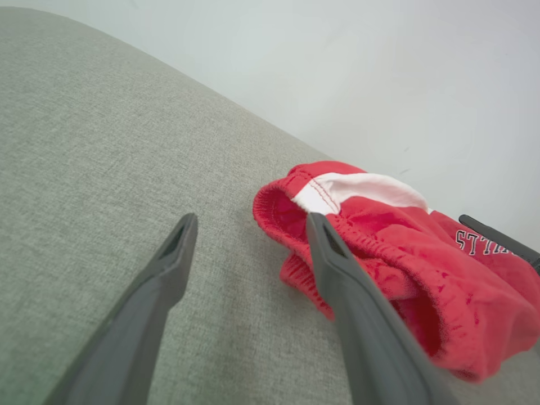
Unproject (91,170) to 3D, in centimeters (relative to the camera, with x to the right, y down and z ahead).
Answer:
(-9.1, -1.6, 13.2)

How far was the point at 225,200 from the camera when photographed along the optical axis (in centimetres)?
16.7

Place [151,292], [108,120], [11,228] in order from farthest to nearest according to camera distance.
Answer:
[108,120]
[11,228]
[151,292]

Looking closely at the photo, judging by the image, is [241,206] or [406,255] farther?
[241,206]

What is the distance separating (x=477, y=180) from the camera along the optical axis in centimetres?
54.5

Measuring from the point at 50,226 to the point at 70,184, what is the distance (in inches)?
0.98

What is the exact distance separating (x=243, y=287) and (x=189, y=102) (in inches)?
6.91

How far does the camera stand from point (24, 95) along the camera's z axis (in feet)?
0.469

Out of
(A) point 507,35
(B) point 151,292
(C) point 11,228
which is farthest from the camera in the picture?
(A) point 507,35

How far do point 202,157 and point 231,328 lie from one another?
4.42 inches

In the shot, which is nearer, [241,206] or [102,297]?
[102,297]

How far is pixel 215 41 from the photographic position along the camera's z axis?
1.339 feet

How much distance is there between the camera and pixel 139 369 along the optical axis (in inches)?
2.33

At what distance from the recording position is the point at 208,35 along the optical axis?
0.403 meters

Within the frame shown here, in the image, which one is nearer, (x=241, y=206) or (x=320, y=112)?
(x=241, y=206)

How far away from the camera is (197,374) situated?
9.9 cm

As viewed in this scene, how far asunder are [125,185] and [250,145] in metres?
0.120

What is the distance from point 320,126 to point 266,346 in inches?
16.74

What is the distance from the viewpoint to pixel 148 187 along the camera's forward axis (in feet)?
0.470

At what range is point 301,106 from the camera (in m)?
0.467

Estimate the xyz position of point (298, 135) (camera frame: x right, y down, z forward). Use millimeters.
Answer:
(50, -120, 498)

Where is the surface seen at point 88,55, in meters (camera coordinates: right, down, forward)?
(-0.151, -0.123, 0.210)

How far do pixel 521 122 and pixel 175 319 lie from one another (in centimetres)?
61.4
